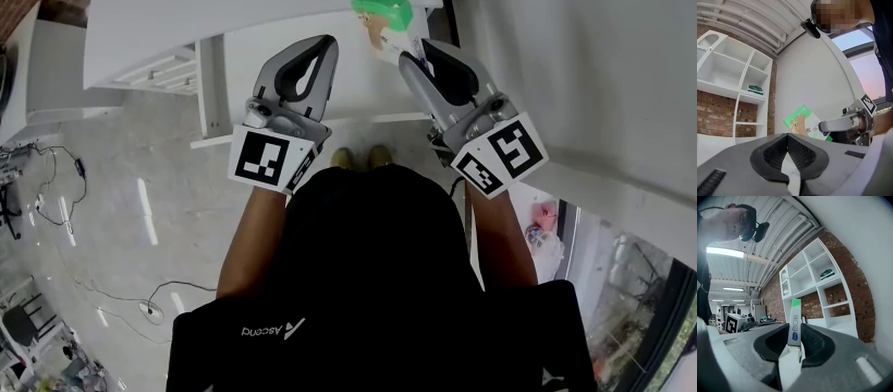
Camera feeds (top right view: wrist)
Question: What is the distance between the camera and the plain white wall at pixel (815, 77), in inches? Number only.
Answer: 29.5

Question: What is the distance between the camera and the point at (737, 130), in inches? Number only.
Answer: 21.1

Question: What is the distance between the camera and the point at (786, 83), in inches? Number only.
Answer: 41.5

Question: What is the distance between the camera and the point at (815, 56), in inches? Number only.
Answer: 32.6

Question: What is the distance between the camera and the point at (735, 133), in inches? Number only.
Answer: 19.9

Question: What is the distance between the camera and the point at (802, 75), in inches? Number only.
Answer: 35.1

